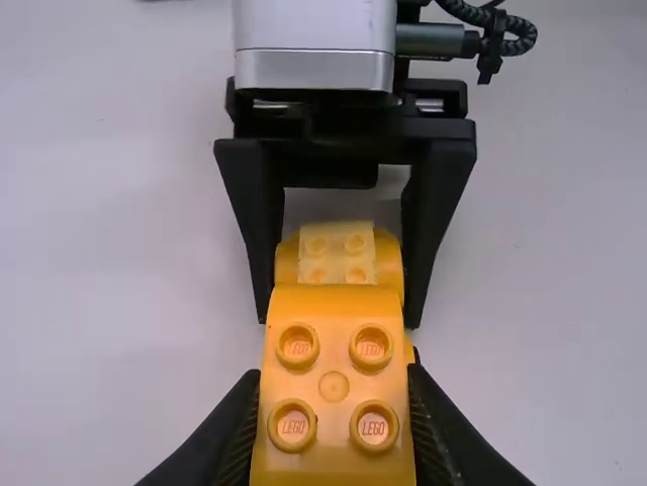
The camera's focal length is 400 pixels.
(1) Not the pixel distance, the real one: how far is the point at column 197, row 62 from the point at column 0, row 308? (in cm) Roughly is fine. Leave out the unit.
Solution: 23
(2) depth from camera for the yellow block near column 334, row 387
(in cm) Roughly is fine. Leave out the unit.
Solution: 8
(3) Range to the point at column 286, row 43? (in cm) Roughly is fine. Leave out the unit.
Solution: 10
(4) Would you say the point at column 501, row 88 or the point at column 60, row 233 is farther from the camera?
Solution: point at column 501, row 88
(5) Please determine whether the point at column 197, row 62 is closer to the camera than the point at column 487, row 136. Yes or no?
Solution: no
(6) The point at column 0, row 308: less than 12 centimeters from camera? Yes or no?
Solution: no
